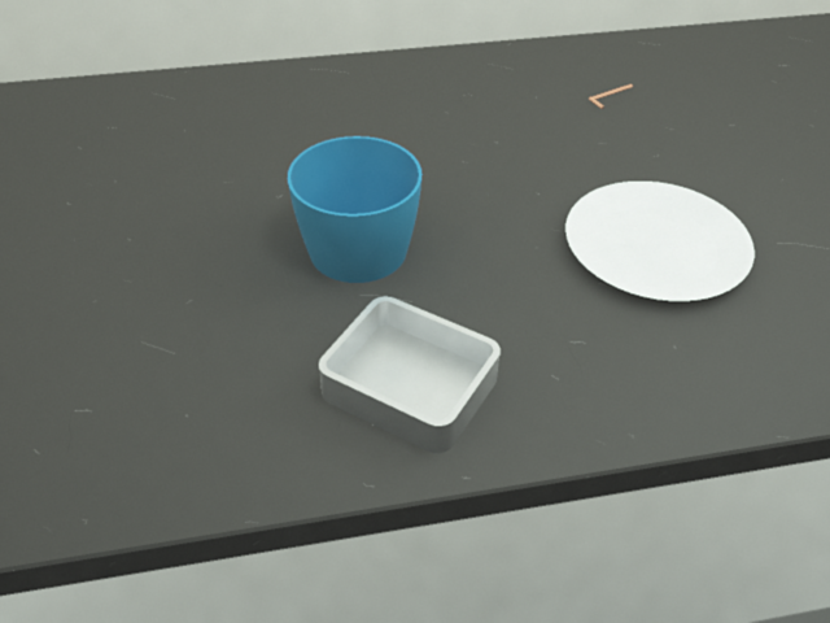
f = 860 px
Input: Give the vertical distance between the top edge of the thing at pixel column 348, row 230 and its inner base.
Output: 0.072 metres
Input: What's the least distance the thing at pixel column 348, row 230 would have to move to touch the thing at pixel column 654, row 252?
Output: 0.128 metres
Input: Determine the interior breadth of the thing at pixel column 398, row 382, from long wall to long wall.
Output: 0.078 metres
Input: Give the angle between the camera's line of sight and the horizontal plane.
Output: 45 deg
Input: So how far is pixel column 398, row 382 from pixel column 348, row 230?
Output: 0.120 metres
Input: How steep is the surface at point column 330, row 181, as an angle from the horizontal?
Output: 82 deg
